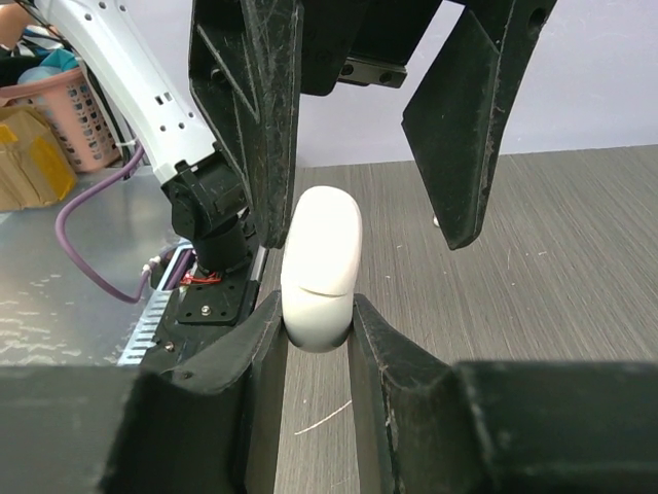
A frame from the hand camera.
distance camera the surface at x=175, y=110
A. 39.2 centimetres B. 14.3 centimetres C. 23.7 centimetres D. 8.7 centimetres
Answer:
A
Distance between the surface at x=233, y=232 and the surface at x=346, y=91 please
A. 34.3 centimetres B. 100.9 centimetres C. 173.1 centimetres D. 58.9 centimetres
Answer:
A
Give me the depth of the surface at x=60, y=85.
A. 16.4 centimetres B. 65.5 centimetres C. 32.8 centimetres
Answer:
B
Please verify whether the lens is less than 8 centimetres from the surface at x=369, y=317.
A. Yes B. No
Answer:
B
